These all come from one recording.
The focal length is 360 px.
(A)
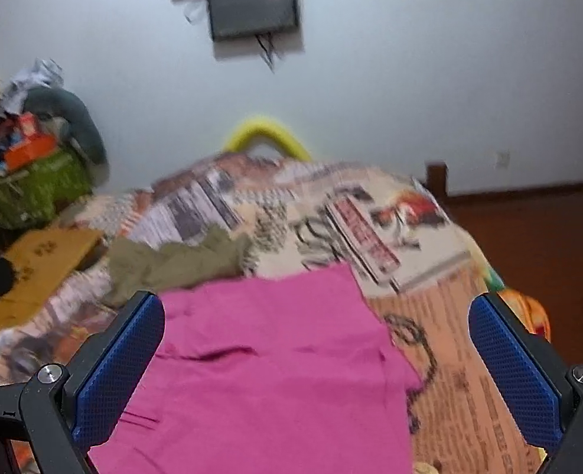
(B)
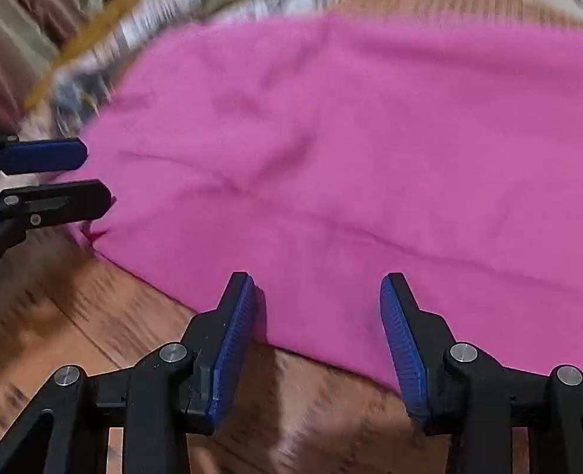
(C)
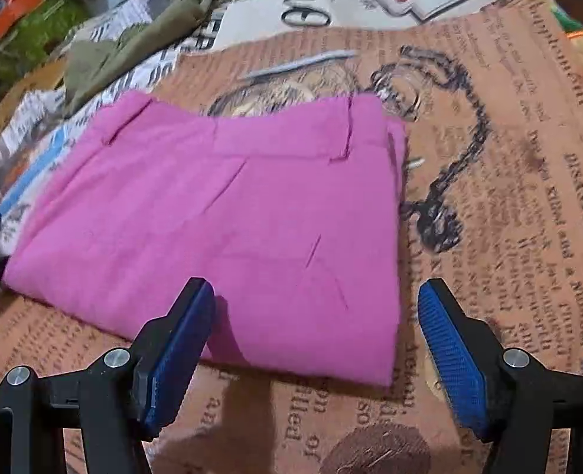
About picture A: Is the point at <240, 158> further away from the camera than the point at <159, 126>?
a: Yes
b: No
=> b
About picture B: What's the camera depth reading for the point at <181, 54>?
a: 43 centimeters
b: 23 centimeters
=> b
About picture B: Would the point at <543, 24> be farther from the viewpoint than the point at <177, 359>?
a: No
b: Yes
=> b
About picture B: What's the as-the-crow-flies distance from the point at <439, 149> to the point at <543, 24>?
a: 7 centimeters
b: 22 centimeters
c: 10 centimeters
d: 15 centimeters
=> b
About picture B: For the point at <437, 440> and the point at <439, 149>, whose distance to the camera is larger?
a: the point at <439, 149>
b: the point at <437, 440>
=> a
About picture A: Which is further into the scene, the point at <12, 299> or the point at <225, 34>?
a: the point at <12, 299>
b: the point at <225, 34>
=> b
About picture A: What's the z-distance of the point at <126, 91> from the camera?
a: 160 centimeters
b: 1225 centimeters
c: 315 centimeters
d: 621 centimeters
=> a
